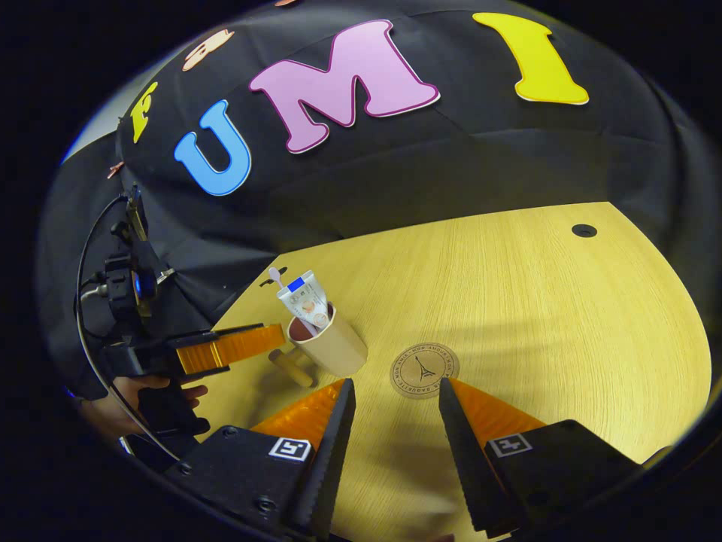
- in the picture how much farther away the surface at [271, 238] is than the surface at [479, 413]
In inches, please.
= 28.2
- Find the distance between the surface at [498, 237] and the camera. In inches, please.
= 17.2
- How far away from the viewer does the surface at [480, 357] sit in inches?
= 10.1
